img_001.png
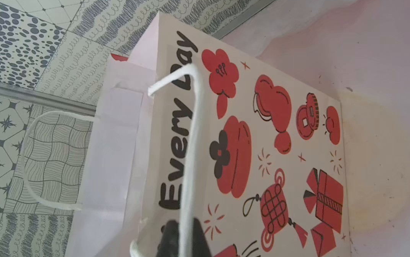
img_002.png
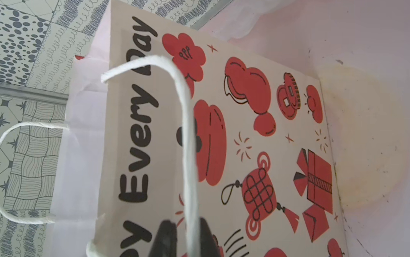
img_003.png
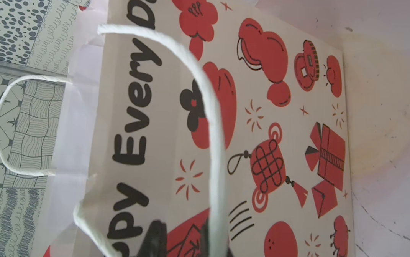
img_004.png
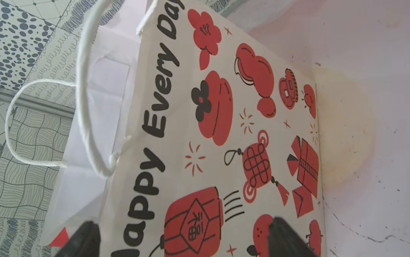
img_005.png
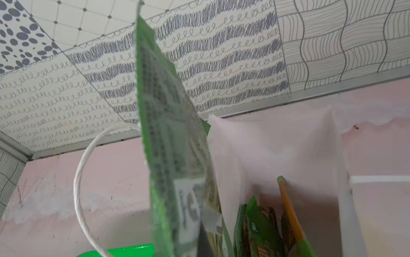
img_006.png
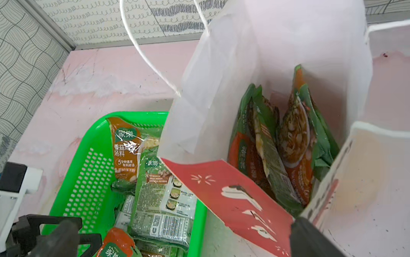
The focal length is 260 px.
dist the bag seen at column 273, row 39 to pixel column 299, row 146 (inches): 5.3
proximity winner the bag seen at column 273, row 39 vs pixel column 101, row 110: bag seen at column 273, row 39
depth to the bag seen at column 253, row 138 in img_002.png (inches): 8.6
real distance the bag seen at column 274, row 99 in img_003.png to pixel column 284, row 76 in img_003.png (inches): 0.9
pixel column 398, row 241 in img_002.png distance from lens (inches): 10.5
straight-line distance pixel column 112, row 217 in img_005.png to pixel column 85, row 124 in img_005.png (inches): 9.9
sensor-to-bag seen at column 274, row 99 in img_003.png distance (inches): 8.4
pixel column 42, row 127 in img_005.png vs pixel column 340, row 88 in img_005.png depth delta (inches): 5.6
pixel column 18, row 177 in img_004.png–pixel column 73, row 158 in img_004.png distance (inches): 27.5
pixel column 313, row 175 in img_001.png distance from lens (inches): 10.9
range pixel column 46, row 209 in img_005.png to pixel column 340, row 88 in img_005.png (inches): 28.4
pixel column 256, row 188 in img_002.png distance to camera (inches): 8.3
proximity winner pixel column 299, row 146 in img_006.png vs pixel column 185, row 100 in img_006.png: pixel column 185, row 100 in img_006.png
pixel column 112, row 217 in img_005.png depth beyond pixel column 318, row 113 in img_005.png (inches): 13.0
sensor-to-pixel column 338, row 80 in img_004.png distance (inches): 13.4
